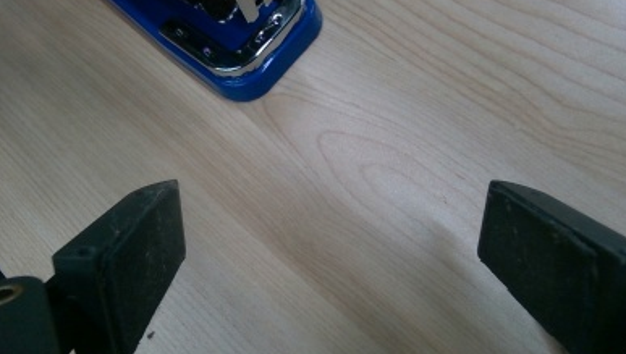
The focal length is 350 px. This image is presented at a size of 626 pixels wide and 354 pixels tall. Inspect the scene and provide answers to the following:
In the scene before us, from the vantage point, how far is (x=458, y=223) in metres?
0.123

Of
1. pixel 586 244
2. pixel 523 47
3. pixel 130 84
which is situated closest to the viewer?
pixel 586 244

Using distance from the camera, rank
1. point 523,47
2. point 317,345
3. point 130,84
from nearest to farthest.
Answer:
point 317,345
point 523,47
point 130,84

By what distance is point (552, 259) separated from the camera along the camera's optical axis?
0.234ft

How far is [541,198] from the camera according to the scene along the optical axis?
0.079m

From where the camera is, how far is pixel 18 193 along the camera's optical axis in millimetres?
152

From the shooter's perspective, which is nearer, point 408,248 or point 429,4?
point 408,248

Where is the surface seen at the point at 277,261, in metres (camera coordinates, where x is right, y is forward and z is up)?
(-0.013, 0.128, -0.031)

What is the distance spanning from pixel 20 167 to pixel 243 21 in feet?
0.399

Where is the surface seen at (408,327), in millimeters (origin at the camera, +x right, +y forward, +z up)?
(31, 116, -50)

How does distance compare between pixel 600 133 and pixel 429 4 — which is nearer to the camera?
pixel 600 133

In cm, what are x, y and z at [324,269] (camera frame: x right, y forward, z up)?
(0.4, 12.5, -3.3)

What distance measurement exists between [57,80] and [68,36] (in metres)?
0.025

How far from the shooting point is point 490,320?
4.47 inches

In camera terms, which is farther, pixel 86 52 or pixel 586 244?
pixel 86 52

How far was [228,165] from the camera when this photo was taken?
0.464 feet

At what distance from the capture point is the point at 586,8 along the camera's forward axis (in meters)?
0.139

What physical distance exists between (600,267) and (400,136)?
0.081 metres

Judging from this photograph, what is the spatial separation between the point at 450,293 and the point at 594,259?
0.196ft

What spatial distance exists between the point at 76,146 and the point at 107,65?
42 mm

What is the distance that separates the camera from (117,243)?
64 mm

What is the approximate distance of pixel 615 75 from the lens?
5.14 inches

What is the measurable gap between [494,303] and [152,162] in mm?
139
